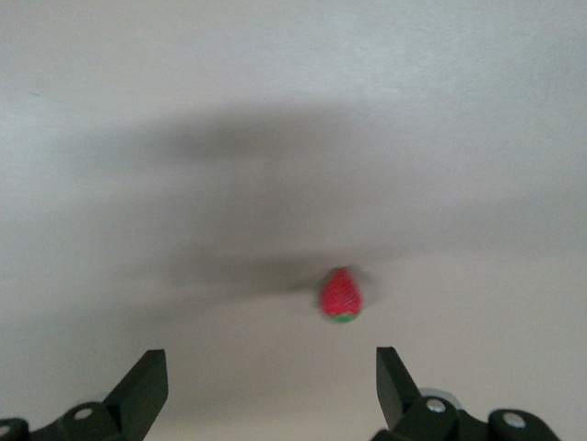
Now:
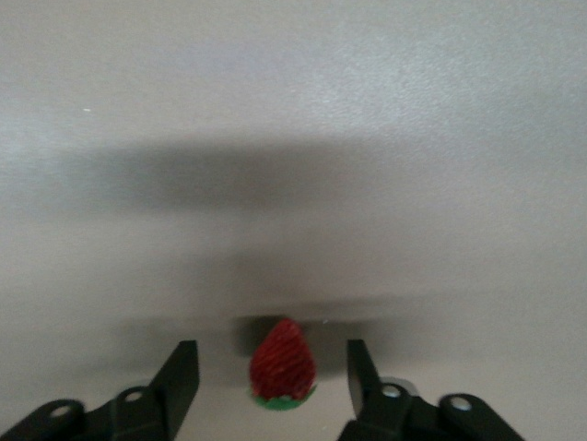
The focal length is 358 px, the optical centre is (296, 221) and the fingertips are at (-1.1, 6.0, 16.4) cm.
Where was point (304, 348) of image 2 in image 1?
[354, 288]
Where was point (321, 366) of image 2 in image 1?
[366, 297]
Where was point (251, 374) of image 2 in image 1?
[319, 301]
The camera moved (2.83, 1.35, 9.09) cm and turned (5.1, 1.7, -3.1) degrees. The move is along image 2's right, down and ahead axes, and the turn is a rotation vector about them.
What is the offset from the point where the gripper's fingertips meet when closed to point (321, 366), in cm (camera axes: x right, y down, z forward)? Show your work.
In image 1: (366, 297)
Lens distortion: small
Without the rotation = (366, 297) rotated by (-5.1, -1.7, 3.1) degrees = (351, 334)
Parallax in y = 334 - 366 = -32 px
Pixels from centre = 334 - 221 = 113 px
Depth = (focal length × move down - pixels from centre × move ahead) / parallax = (358 × 1.35 - 113 × 9.09) / (-32) = (483.3 - 1027.17) / (-32) = -543.87 / (-32) = 17.0 cm
Right of the camera = (x - centre x) × depth / focal length = (321 - 296) × 17.0 / 358 = 1.2 cm
Down from the camera = (y - centre y) × depth / focal length = (366 - 221) × 17.0 / 358 = 6.9 cm
From the fingertips = (right, down, depth) - fingertips = (1.2, 6.9, 17.0) - (-1.1, 6.0, 16.4) = (2.3, 0.9, 0.6) cm
If I closed now, would that point be between the fingertips? maybe
